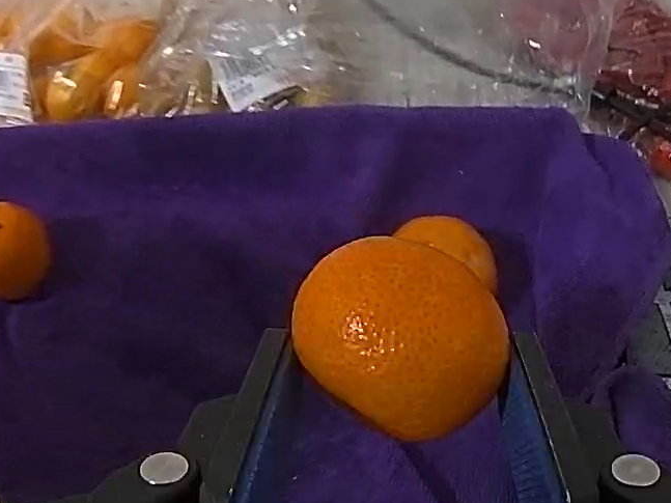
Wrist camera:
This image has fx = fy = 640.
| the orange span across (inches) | 1.5 |
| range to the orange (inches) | 4.1 |
